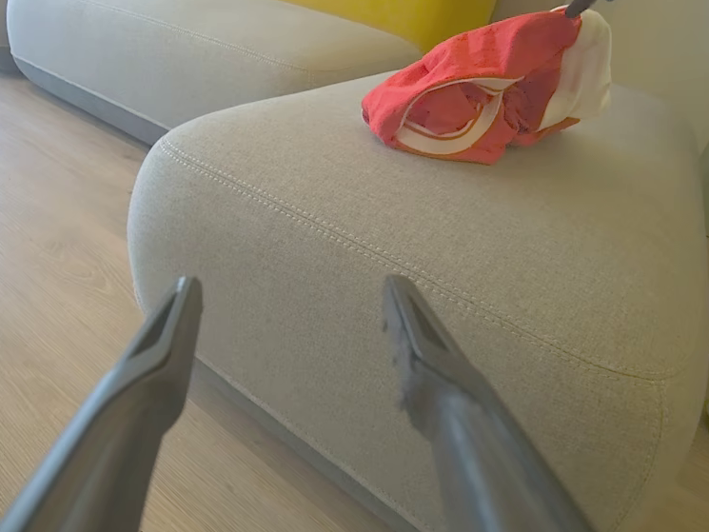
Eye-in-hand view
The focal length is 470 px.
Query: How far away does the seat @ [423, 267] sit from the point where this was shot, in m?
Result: I'd say 0.364 m.
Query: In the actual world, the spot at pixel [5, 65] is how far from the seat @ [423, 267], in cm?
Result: The distance is about 158.2 cm.
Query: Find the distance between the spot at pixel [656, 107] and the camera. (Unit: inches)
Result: It's about 36.4 in away.
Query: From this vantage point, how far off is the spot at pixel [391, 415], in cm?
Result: Depth: 39.5 cm.
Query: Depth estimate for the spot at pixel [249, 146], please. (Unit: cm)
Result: That's 45.4 cm.
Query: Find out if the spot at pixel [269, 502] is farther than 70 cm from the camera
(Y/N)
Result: N
